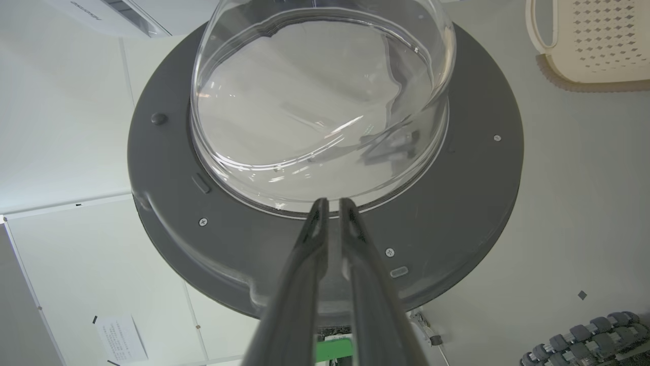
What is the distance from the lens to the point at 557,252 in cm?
46.1

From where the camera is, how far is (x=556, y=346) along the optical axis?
1.235 ft

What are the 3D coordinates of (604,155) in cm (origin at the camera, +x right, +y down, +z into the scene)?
(47.8, -4.5, 40.1)

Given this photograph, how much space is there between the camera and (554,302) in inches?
17.65

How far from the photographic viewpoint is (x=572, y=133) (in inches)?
18.20

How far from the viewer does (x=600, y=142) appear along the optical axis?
408mm

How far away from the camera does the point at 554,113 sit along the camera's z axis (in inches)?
19.86

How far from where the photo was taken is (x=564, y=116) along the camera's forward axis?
48.0cm

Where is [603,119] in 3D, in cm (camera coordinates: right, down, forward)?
(48.0, -10.8, 40.5)

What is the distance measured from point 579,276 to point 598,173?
0.599 feet

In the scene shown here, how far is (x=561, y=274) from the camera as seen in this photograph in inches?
17.48

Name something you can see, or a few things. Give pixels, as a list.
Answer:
- printed sheet (121,338)
